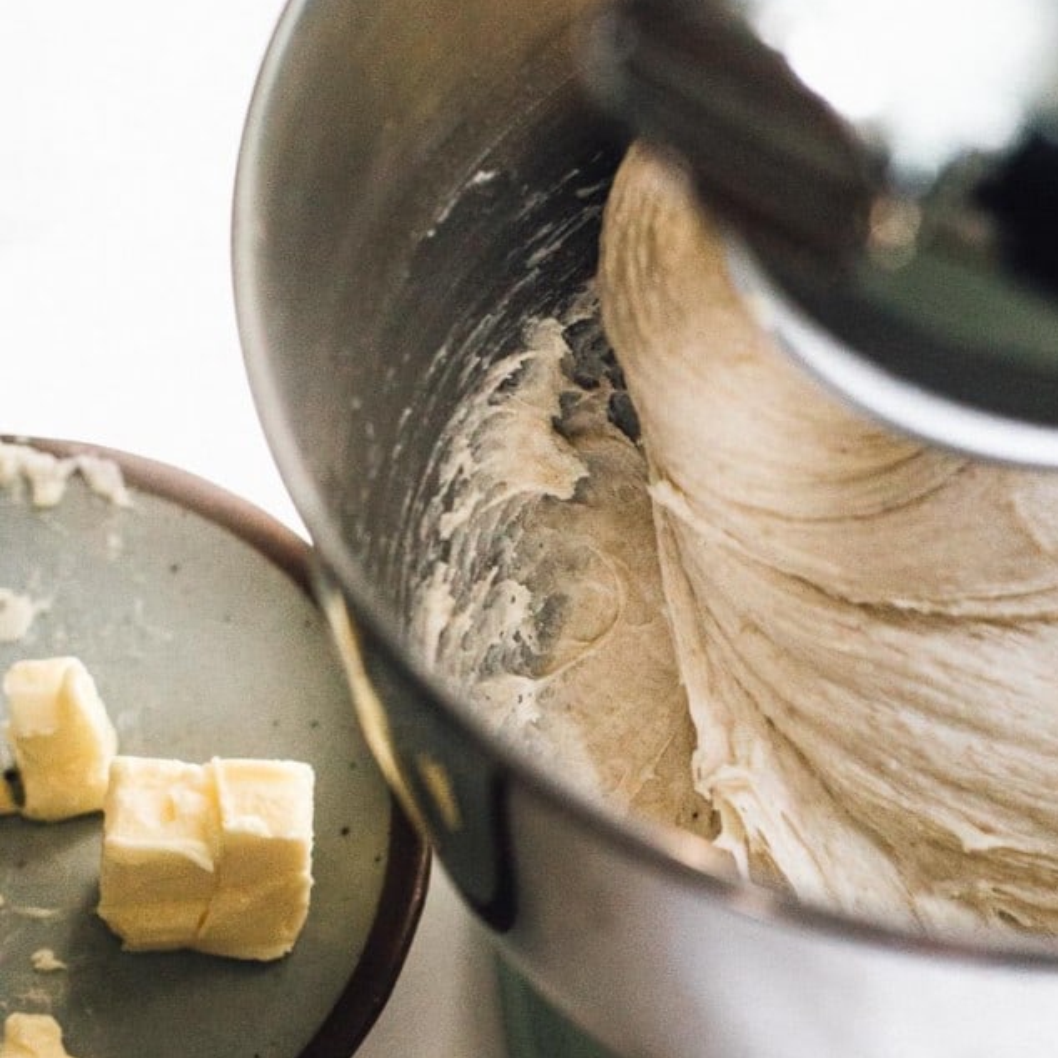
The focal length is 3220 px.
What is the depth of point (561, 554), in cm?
60.0
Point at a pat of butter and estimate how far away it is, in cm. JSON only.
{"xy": [209, 856], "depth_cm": 54.5}
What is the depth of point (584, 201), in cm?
58.9
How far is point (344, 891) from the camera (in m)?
0.57
